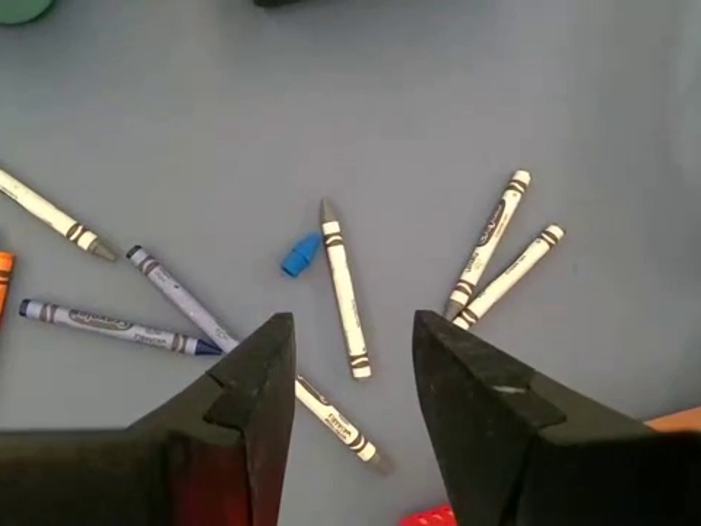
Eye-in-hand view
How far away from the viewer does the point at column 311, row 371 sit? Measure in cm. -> 23.3 centimetres.
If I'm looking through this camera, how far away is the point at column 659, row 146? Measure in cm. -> 28.3 centimetres.
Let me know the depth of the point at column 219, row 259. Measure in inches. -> 8.9 inches.
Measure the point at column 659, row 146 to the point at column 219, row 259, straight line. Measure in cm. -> 25.2 centimetres.
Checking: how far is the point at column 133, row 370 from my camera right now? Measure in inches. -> 8.5 inches.
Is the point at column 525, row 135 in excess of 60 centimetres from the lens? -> No.
